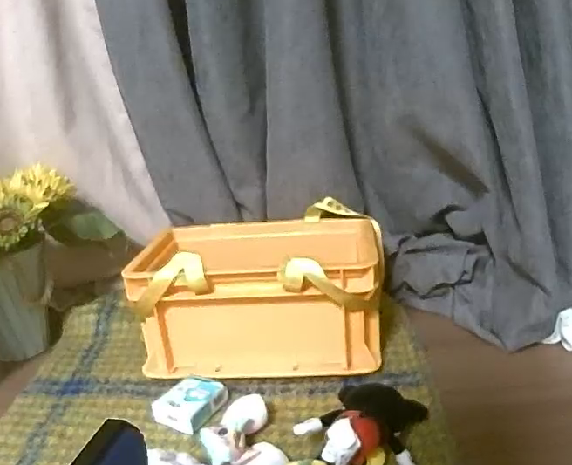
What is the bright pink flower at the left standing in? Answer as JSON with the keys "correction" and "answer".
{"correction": "The flower at the left is yellow, not bright pink", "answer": "a greyish pot"}
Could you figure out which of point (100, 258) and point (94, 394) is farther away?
Point (100, 258).
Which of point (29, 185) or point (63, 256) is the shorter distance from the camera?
Point (29, 185).
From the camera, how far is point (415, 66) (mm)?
620 mm.
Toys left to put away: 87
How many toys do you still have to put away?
87 toys
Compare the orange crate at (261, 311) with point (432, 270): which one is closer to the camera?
The orange crate at (261, 311).
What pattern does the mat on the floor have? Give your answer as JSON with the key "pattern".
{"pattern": "plaid"}
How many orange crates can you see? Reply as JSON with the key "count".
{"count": 1}
